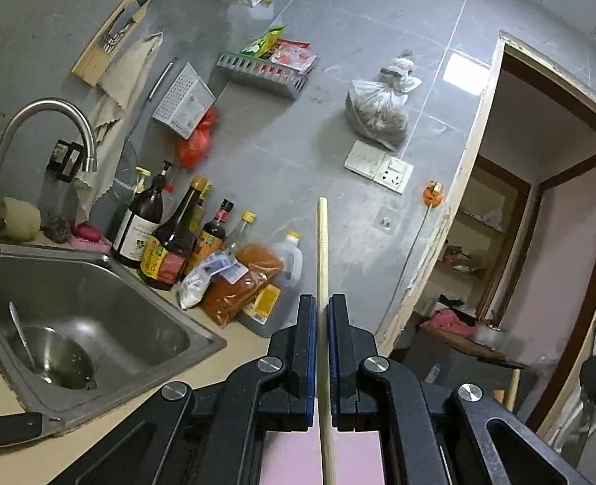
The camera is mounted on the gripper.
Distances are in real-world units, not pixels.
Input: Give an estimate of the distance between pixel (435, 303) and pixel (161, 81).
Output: Estimated: 193.6 cm.
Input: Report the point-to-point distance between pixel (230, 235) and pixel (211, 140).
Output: Just about 30.3 cm.
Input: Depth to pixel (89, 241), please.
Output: Close to 58.4 cm.
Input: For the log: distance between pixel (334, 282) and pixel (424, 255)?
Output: 24.4 cm or so.
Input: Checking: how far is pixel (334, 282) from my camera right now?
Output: I'd estimate 77.1 cm.
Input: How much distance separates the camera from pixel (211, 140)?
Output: Somewhere near 86.5 cm.
